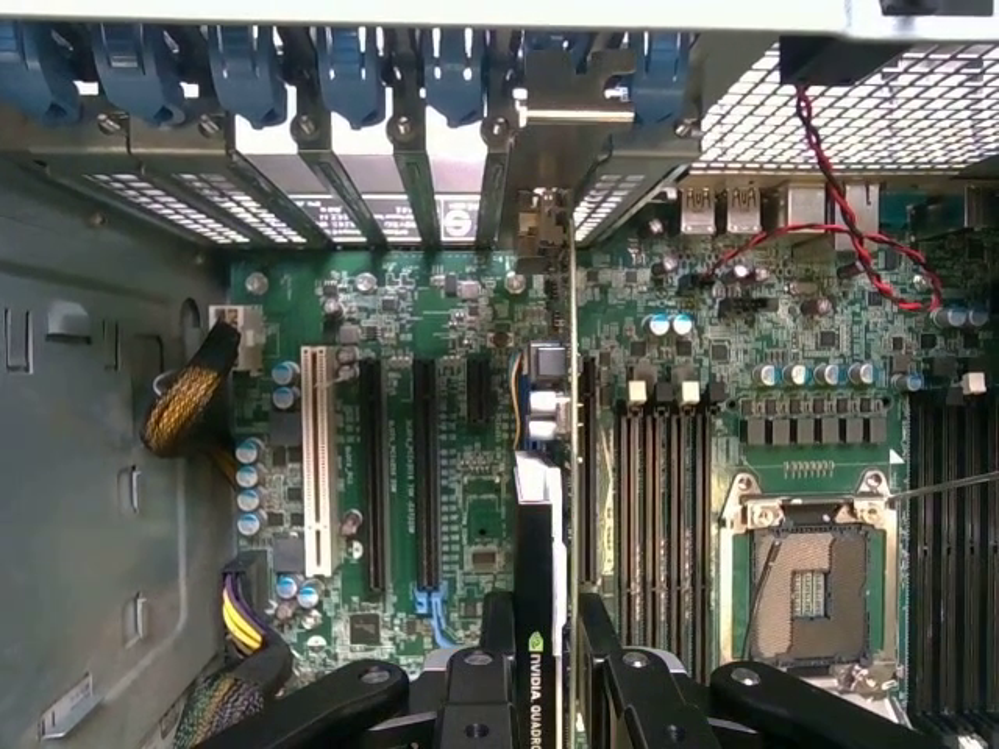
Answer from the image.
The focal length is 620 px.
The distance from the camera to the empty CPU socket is 9.9 inches.
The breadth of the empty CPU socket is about 1.9 inches.
